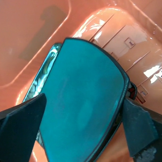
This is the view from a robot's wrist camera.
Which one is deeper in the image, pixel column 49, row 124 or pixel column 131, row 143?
Probably pixel column 49, row 124.
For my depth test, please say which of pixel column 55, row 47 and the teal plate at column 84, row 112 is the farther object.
I'd go with pixel column 55, row 47.
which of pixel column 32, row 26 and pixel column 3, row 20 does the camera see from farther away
The farther one is pixel column 32, row 26.
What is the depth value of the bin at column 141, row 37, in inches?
Approximately 8.5 inches.
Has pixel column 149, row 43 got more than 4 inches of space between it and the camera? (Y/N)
Y
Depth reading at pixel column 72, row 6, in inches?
The camera is 9.3 inches from pixel column 72, row 6.
